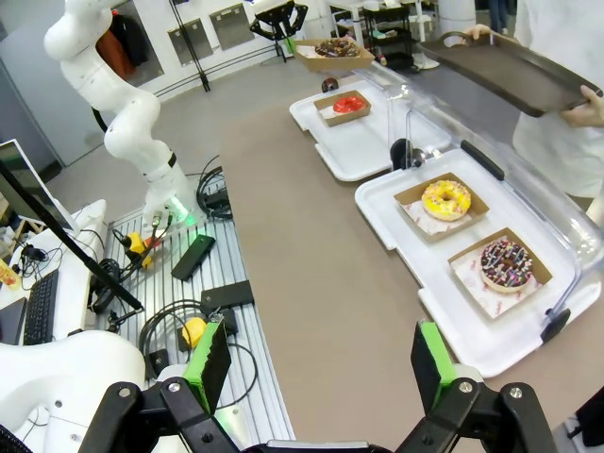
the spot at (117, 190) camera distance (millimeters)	2859
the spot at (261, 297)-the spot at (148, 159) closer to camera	spot at (261, 297)
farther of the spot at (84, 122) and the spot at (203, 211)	spot at (84, 122)
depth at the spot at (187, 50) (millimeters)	3607
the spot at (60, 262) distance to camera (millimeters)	986
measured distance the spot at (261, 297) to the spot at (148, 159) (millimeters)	559
